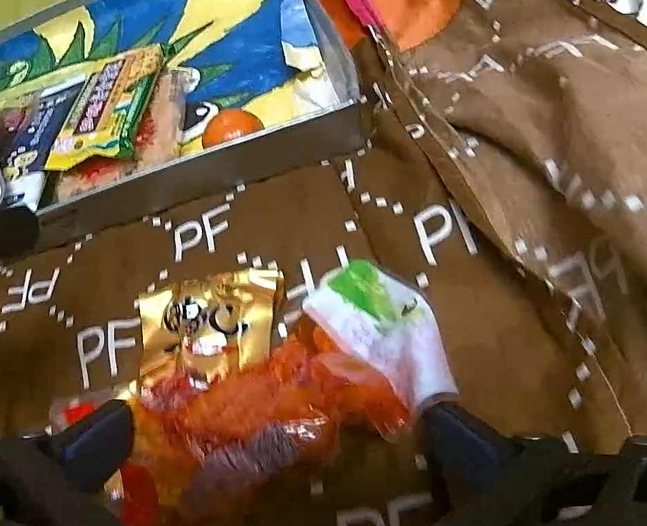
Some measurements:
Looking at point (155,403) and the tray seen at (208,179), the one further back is the tray seen at (208,179).
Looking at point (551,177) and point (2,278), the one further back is point (2,278).
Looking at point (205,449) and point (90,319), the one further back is point (90,319).
